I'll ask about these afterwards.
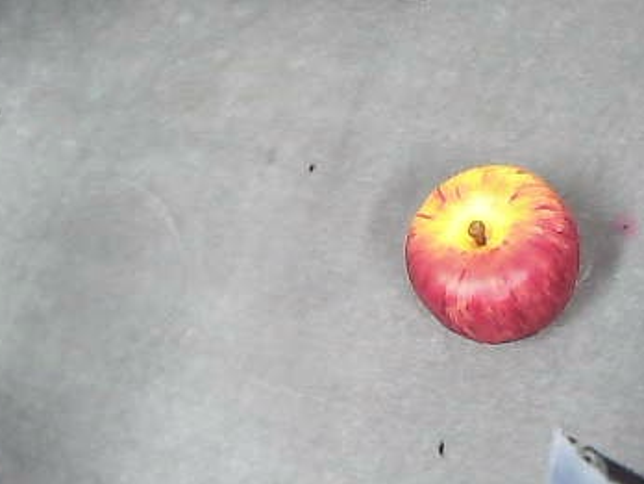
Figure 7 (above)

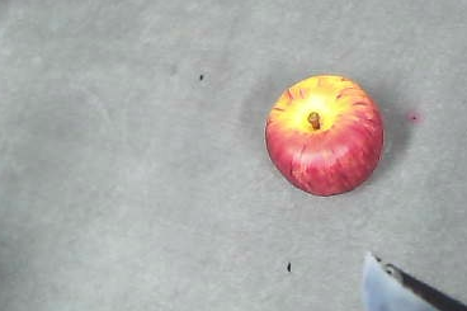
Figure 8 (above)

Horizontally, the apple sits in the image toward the right.
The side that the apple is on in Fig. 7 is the right.
